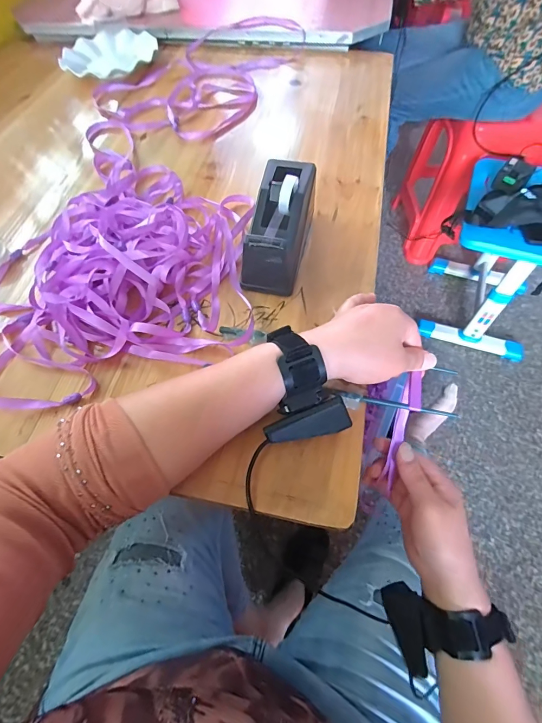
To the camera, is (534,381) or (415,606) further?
(534,381)

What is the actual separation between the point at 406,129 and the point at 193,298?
166.5 centimetres

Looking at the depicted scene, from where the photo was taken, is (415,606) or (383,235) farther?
(383,235)

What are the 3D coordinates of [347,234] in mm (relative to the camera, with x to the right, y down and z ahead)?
(97, -161, 454)

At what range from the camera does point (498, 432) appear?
103.4 cm

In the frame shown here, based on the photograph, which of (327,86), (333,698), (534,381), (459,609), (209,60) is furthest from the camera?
(534,381)

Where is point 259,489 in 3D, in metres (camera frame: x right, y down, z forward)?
(-0.010, 0.108, 0.301)

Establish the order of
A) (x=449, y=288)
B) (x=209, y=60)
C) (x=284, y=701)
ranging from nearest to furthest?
1. (x=284, y=701)
2. (x=209, y=60)
3. (x=449, y=288)

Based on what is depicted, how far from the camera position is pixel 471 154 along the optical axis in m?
1.070

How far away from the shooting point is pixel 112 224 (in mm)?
414

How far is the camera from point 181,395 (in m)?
0.263

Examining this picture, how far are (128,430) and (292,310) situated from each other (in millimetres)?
218

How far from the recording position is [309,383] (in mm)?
278

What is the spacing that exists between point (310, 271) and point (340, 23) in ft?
2.853

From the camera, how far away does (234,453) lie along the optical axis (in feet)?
1.028

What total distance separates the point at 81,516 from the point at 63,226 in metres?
0.334

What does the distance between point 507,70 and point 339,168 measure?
2.555 feet

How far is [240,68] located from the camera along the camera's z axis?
680 mm

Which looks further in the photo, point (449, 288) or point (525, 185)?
point (449, 288)

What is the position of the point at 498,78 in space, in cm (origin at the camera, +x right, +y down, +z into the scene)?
(58.8, -73.0, 92.2)

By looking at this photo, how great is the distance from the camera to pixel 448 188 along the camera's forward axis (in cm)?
115.9

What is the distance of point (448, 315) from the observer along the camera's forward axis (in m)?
1.254

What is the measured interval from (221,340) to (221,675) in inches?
12.94
